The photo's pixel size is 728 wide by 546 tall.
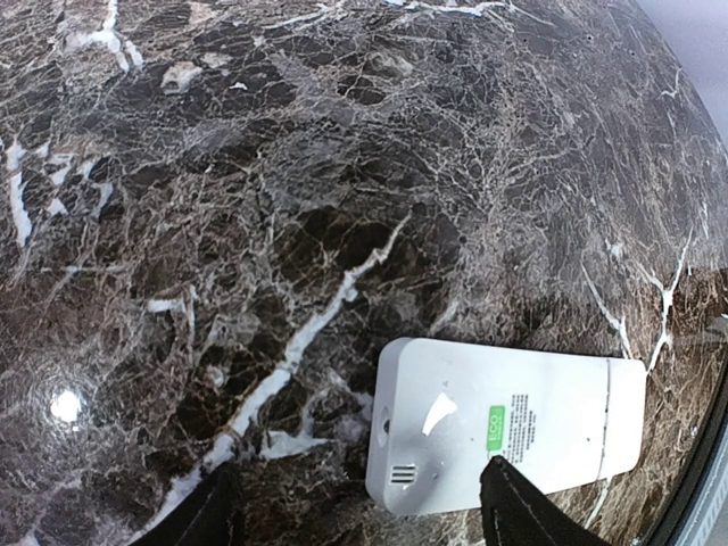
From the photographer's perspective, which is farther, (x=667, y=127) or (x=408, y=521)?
(x=667, y=127)

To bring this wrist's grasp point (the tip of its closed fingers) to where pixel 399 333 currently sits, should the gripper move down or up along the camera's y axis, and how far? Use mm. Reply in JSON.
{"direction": "up", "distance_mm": 34}

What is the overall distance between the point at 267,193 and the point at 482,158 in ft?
0.307

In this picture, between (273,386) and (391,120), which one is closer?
(273,386)

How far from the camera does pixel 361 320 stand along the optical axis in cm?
12.4

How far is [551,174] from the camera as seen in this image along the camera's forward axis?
0.173m

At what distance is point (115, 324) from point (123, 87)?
83 mm

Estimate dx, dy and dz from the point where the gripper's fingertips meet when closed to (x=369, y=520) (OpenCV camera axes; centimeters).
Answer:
(0.2, 2.7, 1.9)

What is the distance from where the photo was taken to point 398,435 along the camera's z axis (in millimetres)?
103

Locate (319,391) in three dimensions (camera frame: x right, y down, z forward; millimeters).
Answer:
(-11, 36, 115)

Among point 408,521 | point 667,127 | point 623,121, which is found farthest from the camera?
point 667,127

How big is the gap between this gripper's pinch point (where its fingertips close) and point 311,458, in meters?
0.023

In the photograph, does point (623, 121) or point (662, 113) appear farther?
point (662, 113)

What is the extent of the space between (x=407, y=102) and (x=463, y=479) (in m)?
0.141

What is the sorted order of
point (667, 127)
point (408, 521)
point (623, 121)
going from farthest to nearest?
point (667, 127)
point (623, 121)
point (408, 521)

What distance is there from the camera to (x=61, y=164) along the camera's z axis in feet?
0.326

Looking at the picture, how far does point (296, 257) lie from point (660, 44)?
54.8cm

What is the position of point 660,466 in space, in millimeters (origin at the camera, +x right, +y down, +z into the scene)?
(191, 120, 170)

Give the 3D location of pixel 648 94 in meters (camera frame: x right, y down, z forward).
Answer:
(0.269, -0.164, 0.259)

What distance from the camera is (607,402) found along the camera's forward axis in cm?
13.6

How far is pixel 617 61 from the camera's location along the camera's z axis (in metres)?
0.248

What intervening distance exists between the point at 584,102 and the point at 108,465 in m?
0.297

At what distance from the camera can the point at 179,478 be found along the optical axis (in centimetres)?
9.5

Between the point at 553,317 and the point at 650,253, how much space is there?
0.114 m

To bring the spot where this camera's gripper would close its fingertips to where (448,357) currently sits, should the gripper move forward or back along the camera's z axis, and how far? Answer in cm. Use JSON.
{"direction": "forward", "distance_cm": 2.0}

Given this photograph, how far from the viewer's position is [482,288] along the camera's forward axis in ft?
0.470

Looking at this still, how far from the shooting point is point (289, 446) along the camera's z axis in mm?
108
